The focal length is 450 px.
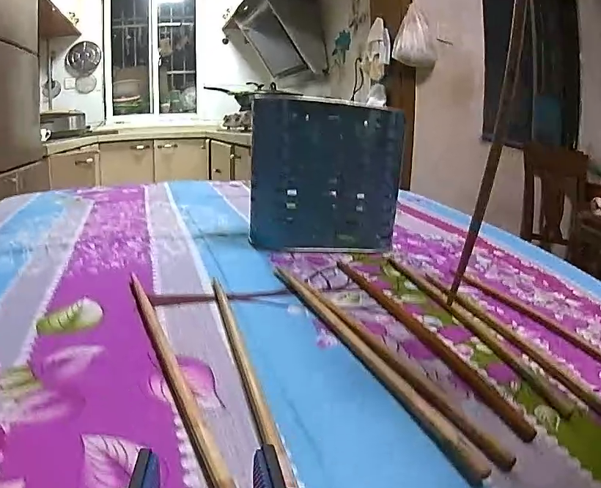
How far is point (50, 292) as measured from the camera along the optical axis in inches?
11.33

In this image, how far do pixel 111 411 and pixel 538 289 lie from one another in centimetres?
39.2

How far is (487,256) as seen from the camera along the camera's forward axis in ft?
1.614

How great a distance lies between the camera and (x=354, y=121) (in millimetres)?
394

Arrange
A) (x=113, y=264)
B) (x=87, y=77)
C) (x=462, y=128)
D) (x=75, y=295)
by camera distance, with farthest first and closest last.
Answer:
(x=87, y=77) → (x=462, y=128) → (x=113, y=264) → (x=75, y=295)

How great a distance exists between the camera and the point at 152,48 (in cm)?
335.4

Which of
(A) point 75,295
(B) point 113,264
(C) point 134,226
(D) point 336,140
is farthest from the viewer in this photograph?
(C) point 134,226

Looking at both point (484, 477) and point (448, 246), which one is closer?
point (484, 477)

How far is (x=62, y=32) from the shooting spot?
2801 millimetres

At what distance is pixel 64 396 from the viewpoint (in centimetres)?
17.6

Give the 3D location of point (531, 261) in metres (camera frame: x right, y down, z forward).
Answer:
(0.287, 0.006, 0.507)

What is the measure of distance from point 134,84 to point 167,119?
1.379 ft

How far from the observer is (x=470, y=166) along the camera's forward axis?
71.54 inches

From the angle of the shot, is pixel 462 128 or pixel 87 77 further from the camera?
pixel 87 77

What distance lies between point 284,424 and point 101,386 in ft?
0.288

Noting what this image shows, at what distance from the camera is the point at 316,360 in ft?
0.759

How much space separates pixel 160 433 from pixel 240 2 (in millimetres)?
2891

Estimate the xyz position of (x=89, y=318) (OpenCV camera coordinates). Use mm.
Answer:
(-129, 43, 254)

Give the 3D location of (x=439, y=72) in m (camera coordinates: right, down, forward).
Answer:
(0.571, -0.696, 1.659)

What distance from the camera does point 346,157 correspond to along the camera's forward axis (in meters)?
0.402

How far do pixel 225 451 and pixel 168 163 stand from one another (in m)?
3.141

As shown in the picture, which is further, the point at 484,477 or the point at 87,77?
the point at 87,77

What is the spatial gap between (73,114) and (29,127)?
1.869m
